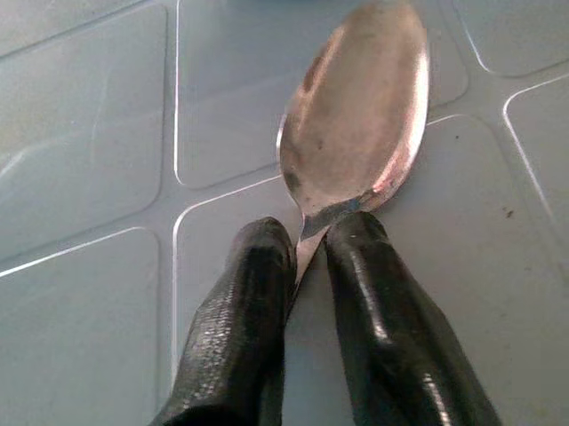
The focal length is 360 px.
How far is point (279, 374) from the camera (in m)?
0.07
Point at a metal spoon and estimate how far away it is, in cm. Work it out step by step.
Pixel: (356, 133)
Edges: (288, 105), (408, 173)
Span in pixels = √((408 − 288)² + (173 − 105)²) = 138 px
Actual span ≈ 4.4 cm
Distance = focal length × actual span ÷ span in pixels = 360 × 4.4 ÷ 138 = 11.5 cm
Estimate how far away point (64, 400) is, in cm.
10.2
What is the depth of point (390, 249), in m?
0.08
